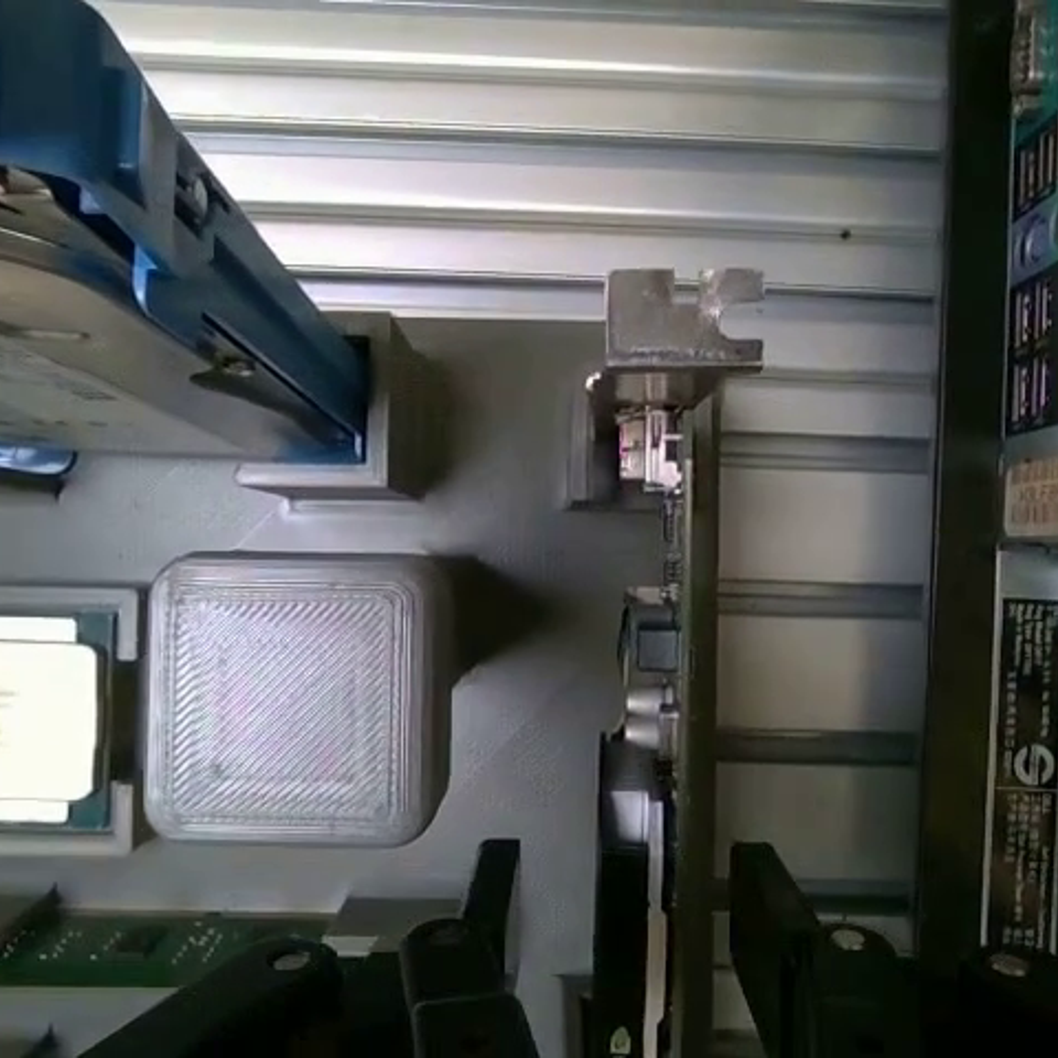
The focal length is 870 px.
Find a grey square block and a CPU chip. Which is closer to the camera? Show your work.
Grey square block: pixel (292, 695), depth ≈ 8.1 cm
CPU chip: pixel (12, 717), depth ≈ 20.2 cm
Comparison: 8.1 < 20.2
Closer: grey square block
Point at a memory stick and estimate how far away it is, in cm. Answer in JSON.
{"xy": [60, 946], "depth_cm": 20.1}
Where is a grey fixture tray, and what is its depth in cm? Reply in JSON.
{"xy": [521, 664], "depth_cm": 22.1}
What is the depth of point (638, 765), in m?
0.15
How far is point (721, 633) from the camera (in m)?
0.23
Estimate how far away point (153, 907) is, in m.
0.22
